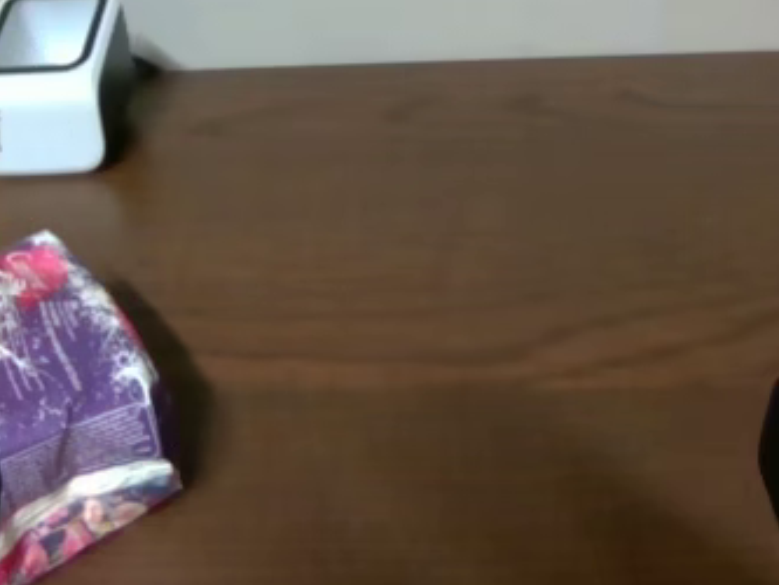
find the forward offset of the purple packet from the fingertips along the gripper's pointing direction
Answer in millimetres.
Approx. 138 mm
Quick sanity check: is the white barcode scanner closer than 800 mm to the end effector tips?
Yes
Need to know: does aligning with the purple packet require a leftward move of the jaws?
Yes
